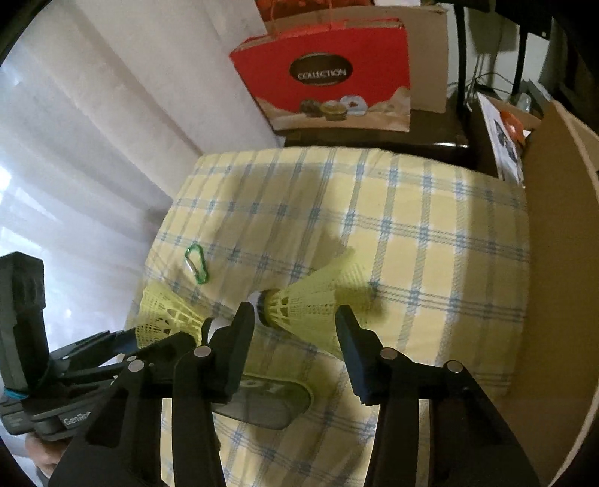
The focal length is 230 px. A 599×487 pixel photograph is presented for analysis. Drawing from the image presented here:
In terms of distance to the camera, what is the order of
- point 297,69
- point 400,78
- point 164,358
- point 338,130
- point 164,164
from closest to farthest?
1. point 164,358
2. point 164,164
3. point 400,78
4. point 297,69
5. point 338,130

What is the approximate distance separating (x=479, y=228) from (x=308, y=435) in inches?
7.67

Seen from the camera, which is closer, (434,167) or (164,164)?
(434,167)

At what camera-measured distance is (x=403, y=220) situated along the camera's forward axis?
157 mm

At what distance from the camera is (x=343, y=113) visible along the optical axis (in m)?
0.410

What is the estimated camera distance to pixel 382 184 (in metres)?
0.172

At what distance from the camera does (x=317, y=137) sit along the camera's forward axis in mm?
471

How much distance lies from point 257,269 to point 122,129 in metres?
0.214

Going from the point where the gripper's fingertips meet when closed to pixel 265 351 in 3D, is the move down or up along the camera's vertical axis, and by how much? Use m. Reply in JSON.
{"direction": "down", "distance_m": 0.038}

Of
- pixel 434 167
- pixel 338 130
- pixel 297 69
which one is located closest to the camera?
pixel 434 167

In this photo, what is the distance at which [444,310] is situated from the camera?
0.410 ft

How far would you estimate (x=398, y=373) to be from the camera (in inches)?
2.63

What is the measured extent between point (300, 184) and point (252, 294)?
10.3cm

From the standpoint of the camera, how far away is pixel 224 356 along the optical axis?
0.075 m

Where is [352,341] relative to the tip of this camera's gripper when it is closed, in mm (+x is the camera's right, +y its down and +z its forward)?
(23, 2, -41)

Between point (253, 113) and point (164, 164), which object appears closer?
point (164, 164)

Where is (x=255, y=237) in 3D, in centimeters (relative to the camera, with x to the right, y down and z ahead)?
(-3.2, -1.0, 19.4)

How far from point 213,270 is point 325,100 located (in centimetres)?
39.6

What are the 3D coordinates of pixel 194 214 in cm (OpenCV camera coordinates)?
(-11.0, -3.8, 23.8)

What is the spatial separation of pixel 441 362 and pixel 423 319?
3.3cm

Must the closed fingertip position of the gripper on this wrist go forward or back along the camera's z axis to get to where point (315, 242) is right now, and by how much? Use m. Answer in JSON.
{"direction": "forward", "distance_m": 0.045}

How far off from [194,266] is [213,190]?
0.293 feet

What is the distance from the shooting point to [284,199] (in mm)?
199

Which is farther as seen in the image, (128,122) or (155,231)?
(155,231)

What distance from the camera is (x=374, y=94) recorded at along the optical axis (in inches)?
13.46

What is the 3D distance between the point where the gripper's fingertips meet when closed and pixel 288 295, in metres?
0.011

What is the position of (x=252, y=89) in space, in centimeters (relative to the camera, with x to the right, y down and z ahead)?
(-8.8, -33.9, 40.0)
